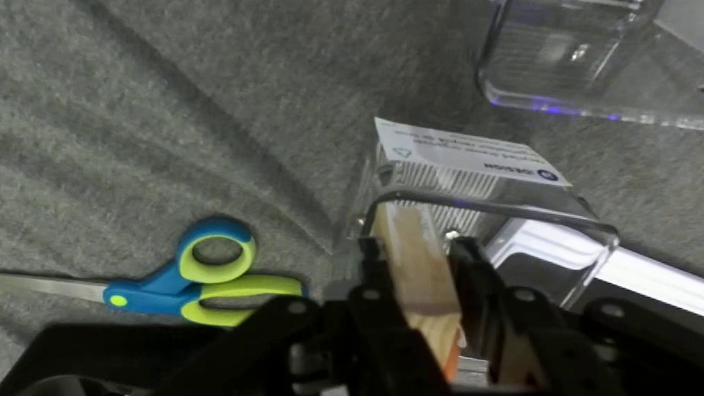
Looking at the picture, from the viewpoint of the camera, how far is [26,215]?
0.892 feet

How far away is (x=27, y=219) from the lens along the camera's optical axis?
27.3cm

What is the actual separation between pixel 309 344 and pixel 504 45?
0.562 ft

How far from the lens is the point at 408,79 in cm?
23.8

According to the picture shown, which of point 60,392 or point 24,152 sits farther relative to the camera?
point 60,392

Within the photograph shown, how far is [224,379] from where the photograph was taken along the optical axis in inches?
3.65

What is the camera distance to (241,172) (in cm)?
26.3

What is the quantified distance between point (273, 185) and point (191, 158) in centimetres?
4.4

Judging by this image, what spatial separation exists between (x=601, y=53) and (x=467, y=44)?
0.06 metres

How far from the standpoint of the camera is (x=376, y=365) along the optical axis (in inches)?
3.61

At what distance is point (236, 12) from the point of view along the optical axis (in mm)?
215

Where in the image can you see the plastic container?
(519, 201)

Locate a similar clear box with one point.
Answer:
(622, 97)

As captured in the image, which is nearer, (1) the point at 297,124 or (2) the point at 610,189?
(1) the point at 297,124

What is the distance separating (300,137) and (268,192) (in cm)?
3.8

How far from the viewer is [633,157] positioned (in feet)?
0.90

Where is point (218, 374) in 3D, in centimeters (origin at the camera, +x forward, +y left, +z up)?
(9.4, 2.5, -3.3)

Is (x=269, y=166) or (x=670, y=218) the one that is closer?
(x=269, y=166)

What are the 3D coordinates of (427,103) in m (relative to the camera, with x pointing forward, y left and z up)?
(0.247, -0.036, 0.045)

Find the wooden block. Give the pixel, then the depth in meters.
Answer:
[417, 268], 0.163 meters
